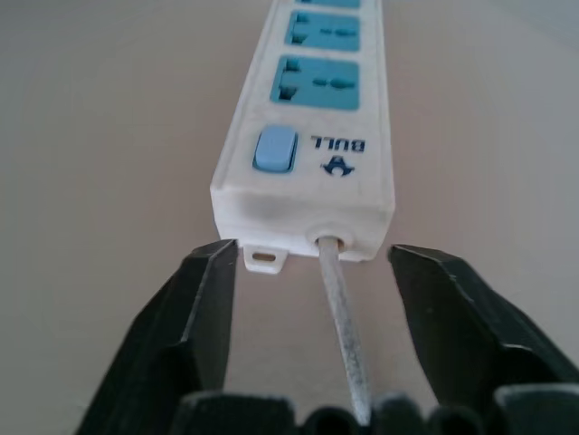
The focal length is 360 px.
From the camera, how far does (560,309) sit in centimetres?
13.8

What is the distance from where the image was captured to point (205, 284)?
0.073 m

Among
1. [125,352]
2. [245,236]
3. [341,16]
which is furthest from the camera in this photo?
[341,16]

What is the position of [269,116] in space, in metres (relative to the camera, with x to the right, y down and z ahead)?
(-0.006, -0.038, 0.134)

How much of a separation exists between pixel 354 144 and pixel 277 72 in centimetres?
4.9

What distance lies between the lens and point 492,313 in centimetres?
6.6

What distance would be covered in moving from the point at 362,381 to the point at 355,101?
101 mm

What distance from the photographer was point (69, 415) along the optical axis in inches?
4.14

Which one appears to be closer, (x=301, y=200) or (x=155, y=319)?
(x=155, y=319)

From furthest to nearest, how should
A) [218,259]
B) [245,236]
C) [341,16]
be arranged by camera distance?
1. [341,16]
2. [245,236]
3. [218,259]

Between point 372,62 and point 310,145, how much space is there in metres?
0.060

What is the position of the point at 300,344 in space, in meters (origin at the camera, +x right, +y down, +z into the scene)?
(0.005, 0.043, 0.119)

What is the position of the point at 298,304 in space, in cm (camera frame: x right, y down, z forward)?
(0.5, 3.2, 13.0)

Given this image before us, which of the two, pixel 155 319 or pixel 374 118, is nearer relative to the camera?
pixel 155 319

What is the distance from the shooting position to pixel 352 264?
14.4 centimetres

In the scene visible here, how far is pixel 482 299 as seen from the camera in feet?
0.224

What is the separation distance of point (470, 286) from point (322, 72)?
0.110 metres

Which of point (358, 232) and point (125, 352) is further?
point (358, 232)

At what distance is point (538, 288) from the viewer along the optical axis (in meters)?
0.142

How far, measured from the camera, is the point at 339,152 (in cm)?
12.5

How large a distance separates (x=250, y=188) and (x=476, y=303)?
0.072 m

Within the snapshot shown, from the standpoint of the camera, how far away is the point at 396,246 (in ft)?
0.363
